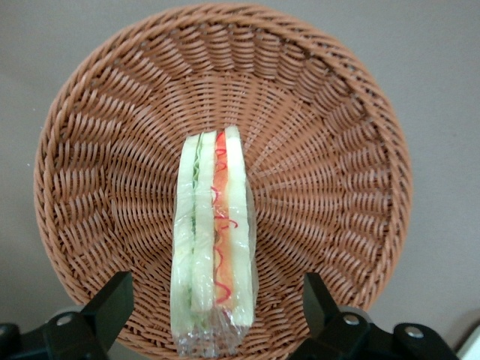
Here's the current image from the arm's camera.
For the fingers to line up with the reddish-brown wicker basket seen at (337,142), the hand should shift ninety-seven millimetres to the right.
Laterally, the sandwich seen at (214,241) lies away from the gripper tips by five millimetres to the left.
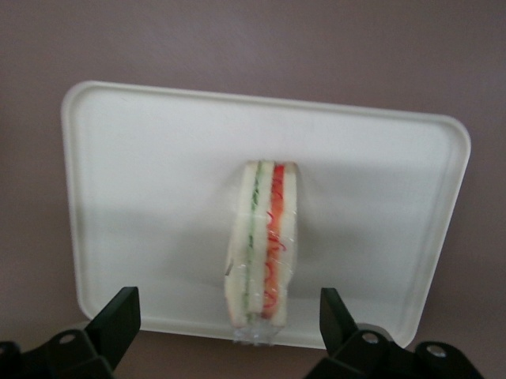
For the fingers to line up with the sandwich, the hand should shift eighteen millimetres to the right.
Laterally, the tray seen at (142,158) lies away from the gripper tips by ninety-eight millimetres to the left.
